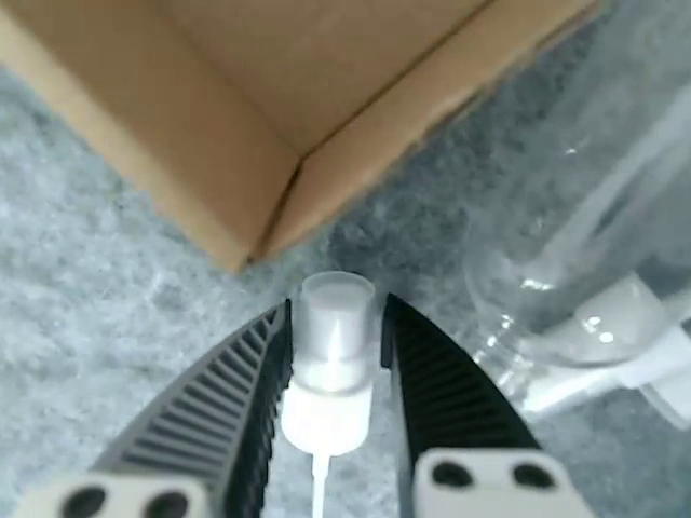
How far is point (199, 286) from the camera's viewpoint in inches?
5.07

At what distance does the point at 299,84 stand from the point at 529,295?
0.259 feet

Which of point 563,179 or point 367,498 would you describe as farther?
point 367,498

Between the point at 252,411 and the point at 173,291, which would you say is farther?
the point at 173,291

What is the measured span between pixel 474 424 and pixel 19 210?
0.375ft

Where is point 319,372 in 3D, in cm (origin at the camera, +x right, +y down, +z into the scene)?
(-0.5, 2.8, 11.9)

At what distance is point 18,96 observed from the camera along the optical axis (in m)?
0.11

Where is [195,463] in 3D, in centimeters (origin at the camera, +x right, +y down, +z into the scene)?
(-2.3, 3.3, 8.0)

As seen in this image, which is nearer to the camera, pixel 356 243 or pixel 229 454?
pixel 229 454

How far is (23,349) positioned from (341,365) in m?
0.09

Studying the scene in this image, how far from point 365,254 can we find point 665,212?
0.07 m

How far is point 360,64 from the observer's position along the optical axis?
10.7 cm

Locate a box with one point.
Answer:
(162, 141)

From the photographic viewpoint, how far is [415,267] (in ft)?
0.41

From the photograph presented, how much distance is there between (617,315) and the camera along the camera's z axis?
0.405 ft

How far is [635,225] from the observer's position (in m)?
0.12

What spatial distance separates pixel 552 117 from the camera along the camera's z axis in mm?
108

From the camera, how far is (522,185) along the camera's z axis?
116 mm
